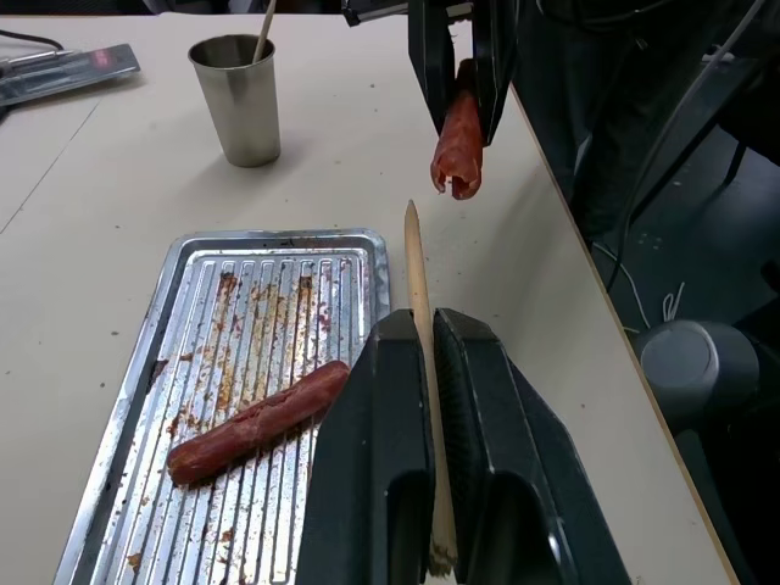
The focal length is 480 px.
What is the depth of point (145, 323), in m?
0.277
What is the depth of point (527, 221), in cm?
34.7
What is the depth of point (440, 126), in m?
0.199
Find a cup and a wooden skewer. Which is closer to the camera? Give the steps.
Cup: at (240, 98), depth ≈ 35.3 cm
Wooden skewer: at (418, 293), depth ≈ 11.1 cm
Compare the depths: 11.1 < 35.3
Closer to the camera: wooden skewer
